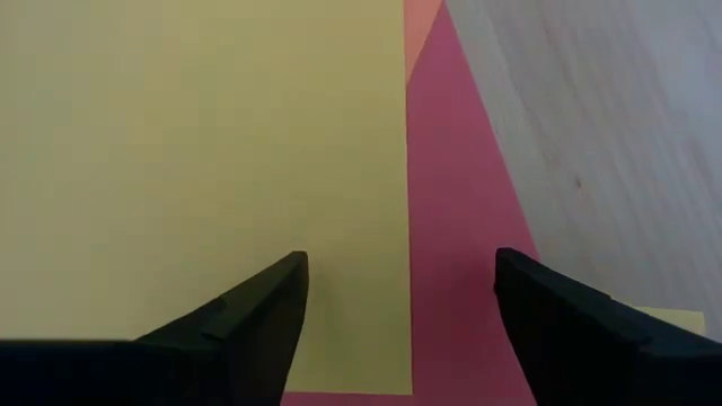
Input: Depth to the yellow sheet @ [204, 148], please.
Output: 13.1 cm
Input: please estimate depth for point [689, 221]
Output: 11.4 cm
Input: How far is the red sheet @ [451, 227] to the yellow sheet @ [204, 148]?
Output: 9.1 cm
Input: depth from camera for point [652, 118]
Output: 11.9 cm
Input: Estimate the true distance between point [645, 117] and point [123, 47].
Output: 18.8 cm
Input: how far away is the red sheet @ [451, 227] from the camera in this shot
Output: 12.0 cm
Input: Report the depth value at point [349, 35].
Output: 13.1 cm
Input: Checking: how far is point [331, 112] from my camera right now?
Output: 12.8 cm
